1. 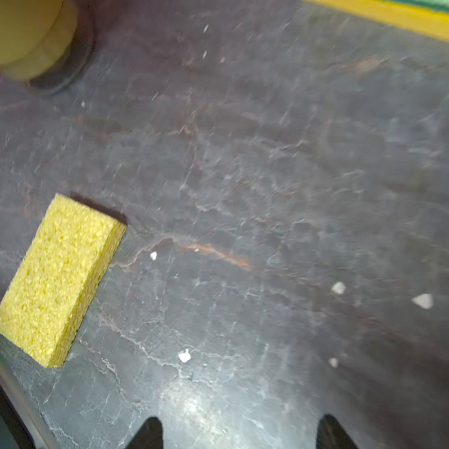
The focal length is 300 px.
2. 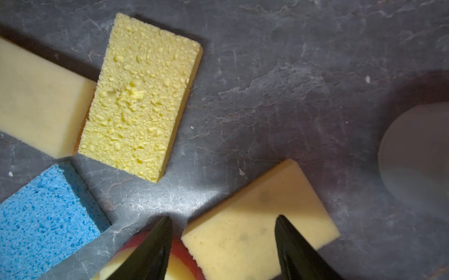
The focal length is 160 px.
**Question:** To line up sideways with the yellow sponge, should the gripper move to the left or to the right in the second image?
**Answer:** left

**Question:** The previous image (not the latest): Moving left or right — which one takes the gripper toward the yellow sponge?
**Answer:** left

